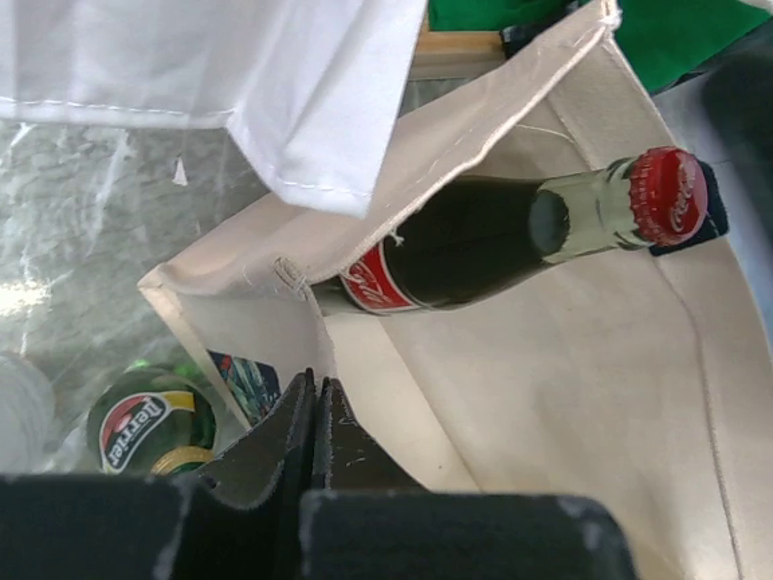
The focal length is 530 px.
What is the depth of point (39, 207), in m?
0.324
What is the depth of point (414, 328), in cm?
40.4
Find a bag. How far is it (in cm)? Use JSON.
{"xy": [609, 381], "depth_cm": 29.5}
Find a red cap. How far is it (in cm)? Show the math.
Pixel: (667, 177)
Endpoints: (668, 147), (668, 245)
Size in pixels = 245 - 147 = 98 px
Actual size ≈ 2.7 cm
Distance = focal length * actual size / size in pixels = 530 * 2.7 / 98 = 14.6 cm
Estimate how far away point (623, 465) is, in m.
0.309
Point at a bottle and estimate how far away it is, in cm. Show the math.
Pixel: (485, 234)
Endpoints: (493, 179), (523, 280)
Size in pixels = sqrt((523 - 493)^2 + (280 - 179)^2) = 105 px
Actual size ≈ 4.1 cm
Distance = focal length * actual size / size in pixels = 530 * 4.1 / 105 = 20.7 cm
